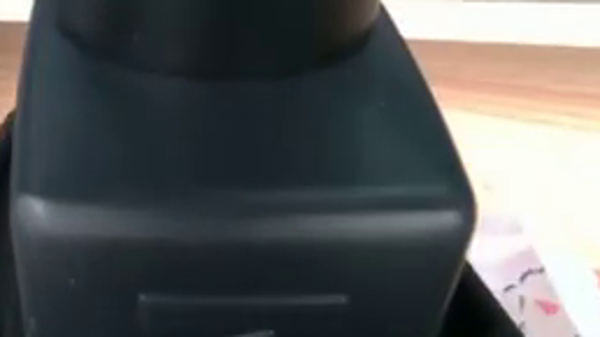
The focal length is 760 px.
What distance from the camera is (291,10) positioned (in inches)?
2.54

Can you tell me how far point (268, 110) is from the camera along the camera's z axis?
6.5 centimetres

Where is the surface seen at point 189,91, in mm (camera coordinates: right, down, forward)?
(-10, -7, 65)

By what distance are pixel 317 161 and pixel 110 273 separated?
0.72 inches

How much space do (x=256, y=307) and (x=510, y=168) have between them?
473mm

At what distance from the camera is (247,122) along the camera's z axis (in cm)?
6.3

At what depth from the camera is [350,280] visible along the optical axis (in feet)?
0.200

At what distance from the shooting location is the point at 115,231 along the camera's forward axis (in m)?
0.055

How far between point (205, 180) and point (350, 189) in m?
0.011

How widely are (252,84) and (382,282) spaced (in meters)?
0.020

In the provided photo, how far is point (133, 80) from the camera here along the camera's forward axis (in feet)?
0.214

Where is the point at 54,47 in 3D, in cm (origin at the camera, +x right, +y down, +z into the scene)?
(-2.3, -1.1, 6.8)

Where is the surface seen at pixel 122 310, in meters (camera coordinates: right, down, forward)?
(-0.014, 0.011, 0.059)

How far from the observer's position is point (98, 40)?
0.066 metres

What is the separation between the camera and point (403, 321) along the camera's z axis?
6.5cm

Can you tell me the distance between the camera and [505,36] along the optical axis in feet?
1.326
